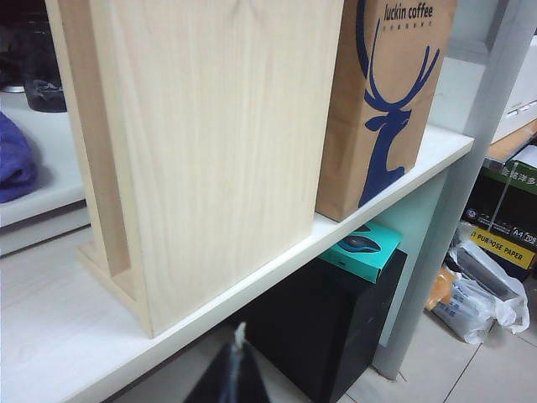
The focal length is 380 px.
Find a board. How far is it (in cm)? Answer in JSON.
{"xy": [210, 152], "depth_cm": 25.4}
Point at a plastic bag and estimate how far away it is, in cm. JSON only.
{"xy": [482, 295], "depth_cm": 127.6}
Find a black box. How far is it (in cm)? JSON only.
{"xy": [328, 327], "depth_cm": 87.6}
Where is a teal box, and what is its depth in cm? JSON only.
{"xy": [365, 247], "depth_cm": 82.7}
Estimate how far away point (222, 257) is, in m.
0.31
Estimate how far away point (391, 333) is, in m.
1.04
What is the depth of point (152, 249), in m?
0.25
